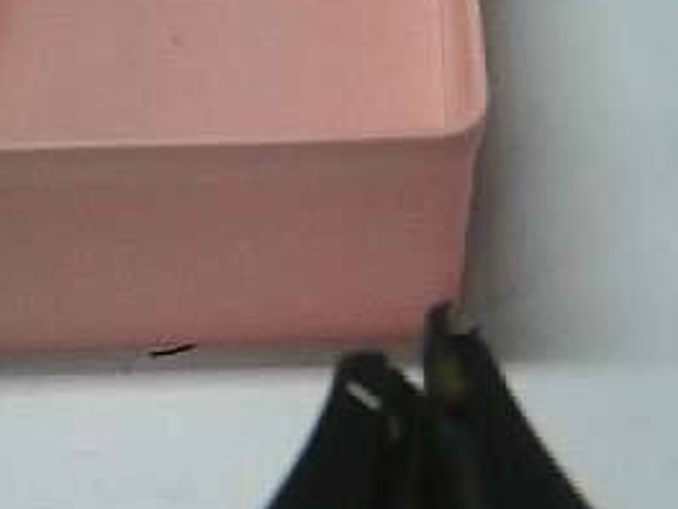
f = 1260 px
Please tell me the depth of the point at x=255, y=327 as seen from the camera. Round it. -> ~16 inches.
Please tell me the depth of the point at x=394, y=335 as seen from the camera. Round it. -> ~16 inches.
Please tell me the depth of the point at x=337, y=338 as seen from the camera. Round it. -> ~16 inches.
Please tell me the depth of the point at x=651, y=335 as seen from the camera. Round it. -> ~16 inches.
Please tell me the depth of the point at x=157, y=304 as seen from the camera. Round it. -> ~16 inches.
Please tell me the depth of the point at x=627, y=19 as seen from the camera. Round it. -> ~20 inches.
